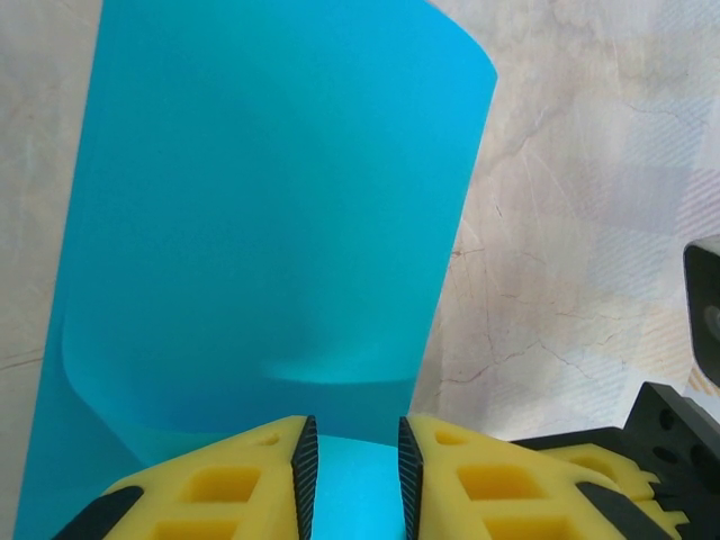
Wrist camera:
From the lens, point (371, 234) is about 0.111 metres away.
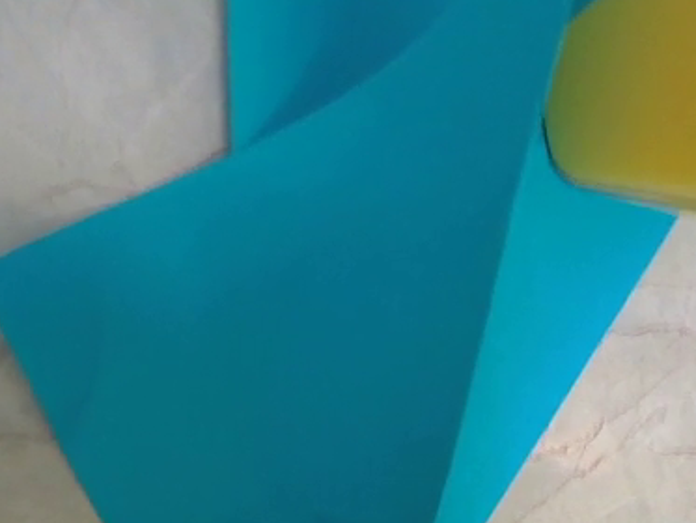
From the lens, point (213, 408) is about 0.090 metres away.
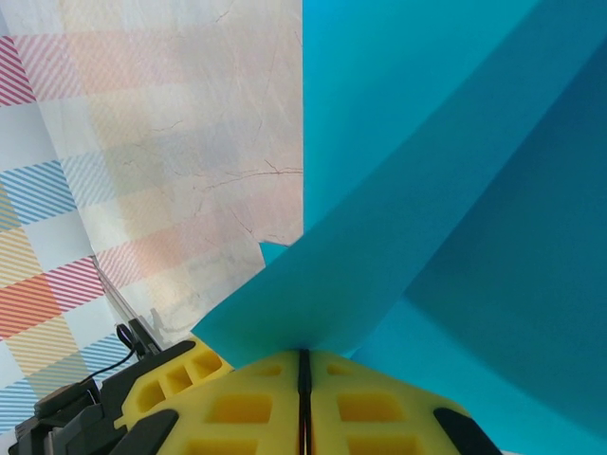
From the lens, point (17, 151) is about 0.550 metres away.
